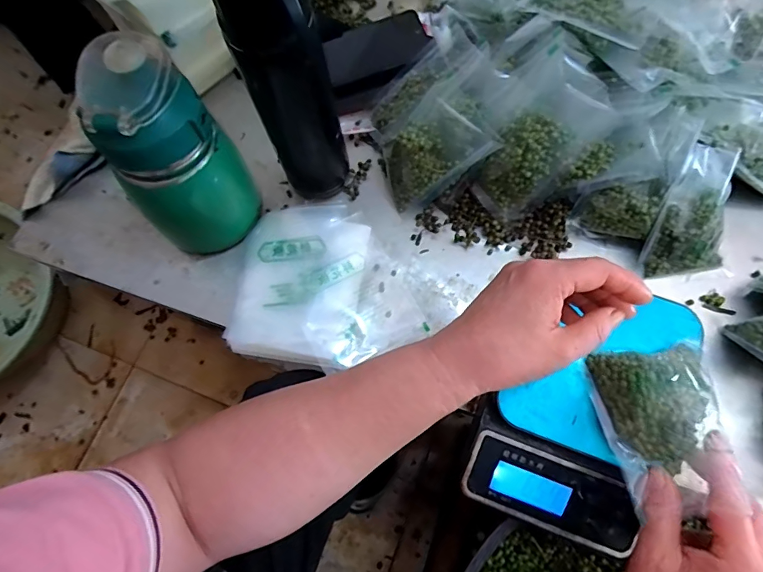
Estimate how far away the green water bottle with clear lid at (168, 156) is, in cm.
37.4
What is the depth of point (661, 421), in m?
0.304
